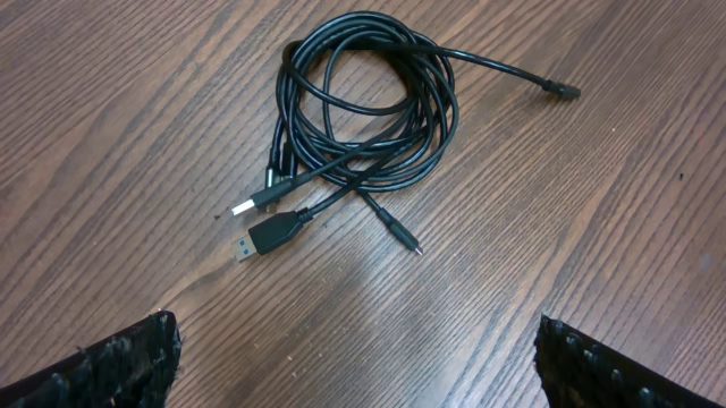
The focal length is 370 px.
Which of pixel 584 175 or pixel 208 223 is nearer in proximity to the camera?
pixel 208 223

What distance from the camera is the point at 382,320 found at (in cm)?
24.6

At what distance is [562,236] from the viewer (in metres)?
0.265

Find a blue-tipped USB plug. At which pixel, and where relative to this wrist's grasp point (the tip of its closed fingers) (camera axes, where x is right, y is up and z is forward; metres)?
(267, 236), offset (-0.053, 0.016, 0.109)

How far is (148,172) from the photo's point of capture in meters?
0.240

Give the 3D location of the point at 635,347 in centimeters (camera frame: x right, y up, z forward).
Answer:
(19.5, -10.3, 26.2)

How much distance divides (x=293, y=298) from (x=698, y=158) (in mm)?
324

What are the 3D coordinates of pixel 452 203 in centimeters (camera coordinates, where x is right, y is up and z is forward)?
(6.1, 0.1, 25.9)

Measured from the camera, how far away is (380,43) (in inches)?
9.82

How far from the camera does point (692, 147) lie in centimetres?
28.4

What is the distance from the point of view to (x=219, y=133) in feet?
0.813

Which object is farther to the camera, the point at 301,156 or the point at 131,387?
the point at 301,156

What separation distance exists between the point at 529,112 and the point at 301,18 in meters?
0.180

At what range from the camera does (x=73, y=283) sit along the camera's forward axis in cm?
22.8

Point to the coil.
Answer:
[363, 108]

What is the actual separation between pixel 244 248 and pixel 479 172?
16.7 centimetres

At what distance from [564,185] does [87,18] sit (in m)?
0.353

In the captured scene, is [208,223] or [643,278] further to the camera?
[643,278]

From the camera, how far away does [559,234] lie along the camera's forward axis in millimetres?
265
